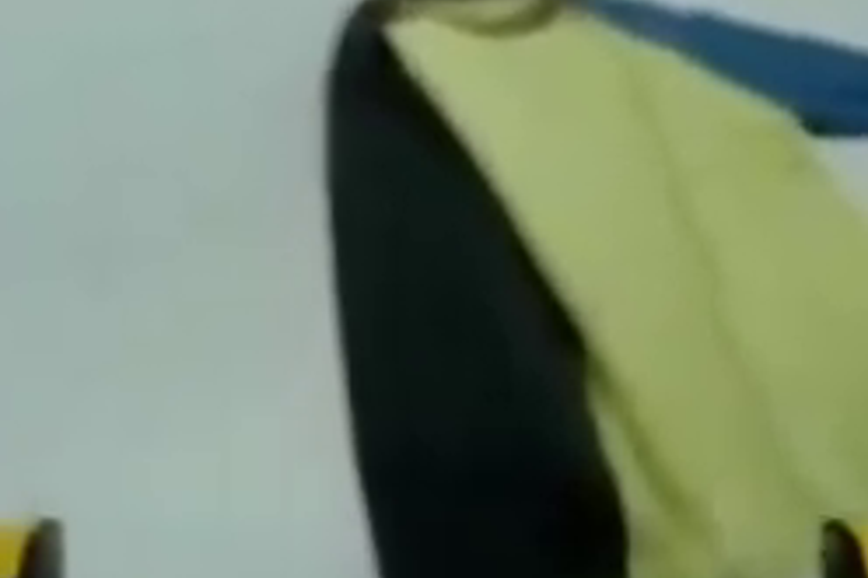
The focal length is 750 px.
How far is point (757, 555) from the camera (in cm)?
26.3
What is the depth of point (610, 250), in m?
0.350
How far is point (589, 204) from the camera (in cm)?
37.0
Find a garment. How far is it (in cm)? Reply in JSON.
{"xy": [495, 516], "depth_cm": 27.0}
